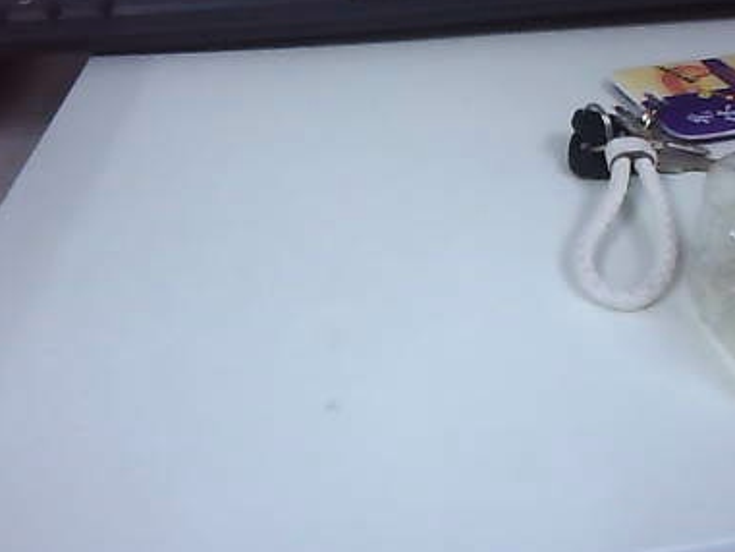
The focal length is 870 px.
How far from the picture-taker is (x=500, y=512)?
7.96 inches

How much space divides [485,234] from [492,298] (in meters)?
0.04

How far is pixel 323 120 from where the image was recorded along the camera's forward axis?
37.6cm

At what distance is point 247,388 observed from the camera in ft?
0.80

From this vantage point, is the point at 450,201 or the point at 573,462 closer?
the point at 573,462

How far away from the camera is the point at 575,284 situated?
0.27 m

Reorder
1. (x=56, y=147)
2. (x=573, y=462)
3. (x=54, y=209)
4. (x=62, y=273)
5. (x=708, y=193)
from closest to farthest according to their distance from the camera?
(x=573, y=462) < (x=708, y=193) < (x=62, y=273) < (x=54, y=209) < (x=56, y=147)

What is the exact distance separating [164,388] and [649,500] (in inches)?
5.20

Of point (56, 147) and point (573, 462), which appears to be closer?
point (573, 462)

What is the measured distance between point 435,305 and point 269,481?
0.257 ft

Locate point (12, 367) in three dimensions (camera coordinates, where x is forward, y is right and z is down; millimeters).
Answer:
(260, -99, 26)

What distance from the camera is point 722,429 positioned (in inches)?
8.50

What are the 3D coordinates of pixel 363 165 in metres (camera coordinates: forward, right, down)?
(0.342, -0.001, -0.043)

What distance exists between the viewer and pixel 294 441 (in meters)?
0.23

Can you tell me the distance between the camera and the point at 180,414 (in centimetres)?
23.9

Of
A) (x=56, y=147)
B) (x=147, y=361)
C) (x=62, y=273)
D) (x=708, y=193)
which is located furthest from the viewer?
(x=56, y=147)

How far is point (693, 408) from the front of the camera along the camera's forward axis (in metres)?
0.22

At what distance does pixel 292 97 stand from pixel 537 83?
0.11 m

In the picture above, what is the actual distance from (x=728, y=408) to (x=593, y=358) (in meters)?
0.04

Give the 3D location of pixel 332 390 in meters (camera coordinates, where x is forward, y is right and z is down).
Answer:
(0.241, -0.009, 0.031)

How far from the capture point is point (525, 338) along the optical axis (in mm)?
251

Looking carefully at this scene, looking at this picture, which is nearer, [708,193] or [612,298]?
[708,193]
